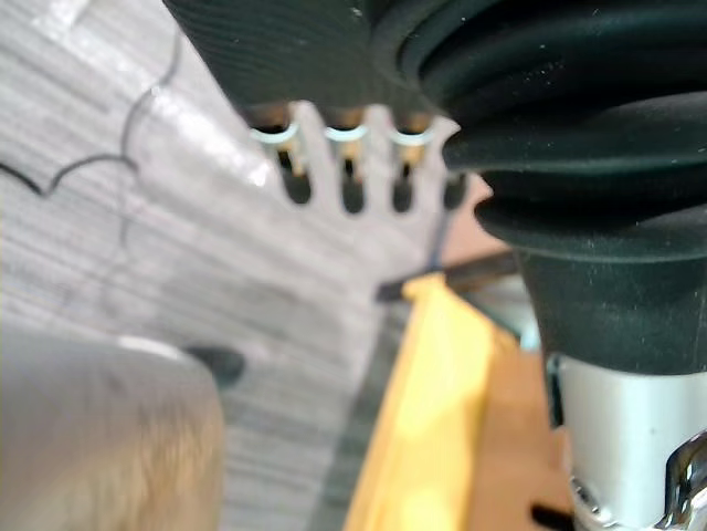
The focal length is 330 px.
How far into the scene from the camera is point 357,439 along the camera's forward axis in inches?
25.25

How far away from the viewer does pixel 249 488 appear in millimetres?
530

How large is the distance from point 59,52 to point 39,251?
301 mm

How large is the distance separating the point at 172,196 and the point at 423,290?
43.9cm

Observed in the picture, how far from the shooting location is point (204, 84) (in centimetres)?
59.6

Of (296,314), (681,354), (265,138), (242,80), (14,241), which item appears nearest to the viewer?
(681,354)

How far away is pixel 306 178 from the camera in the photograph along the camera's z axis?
16.1 centimetres

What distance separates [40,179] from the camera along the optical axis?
463 mm

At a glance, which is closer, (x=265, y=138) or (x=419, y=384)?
(x=265, y=138)

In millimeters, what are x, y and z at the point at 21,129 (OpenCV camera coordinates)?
(-475, -204, 459)

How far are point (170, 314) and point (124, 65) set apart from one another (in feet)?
1.329

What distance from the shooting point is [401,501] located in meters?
0.431

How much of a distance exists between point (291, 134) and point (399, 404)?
1.394 ft

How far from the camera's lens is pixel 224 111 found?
1.989 feet

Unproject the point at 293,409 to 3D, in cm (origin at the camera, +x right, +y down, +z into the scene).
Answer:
(-12.2, 23.4, 58.9)

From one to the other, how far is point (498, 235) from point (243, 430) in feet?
1.913

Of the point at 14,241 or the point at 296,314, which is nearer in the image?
the point at 14,241

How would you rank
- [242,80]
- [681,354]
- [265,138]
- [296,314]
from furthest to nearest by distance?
[296,314] → [265,138] → [242,80] → [681,354]

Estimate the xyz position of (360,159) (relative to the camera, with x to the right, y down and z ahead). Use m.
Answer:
(-0.001, -0.049, 0.140)

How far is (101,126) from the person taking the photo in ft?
1.663

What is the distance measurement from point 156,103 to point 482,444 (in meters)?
0.741

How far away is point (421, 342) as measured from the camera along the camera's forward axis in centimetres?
51.0

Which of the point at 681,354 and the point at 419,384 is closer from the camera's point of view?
the point at 681,354
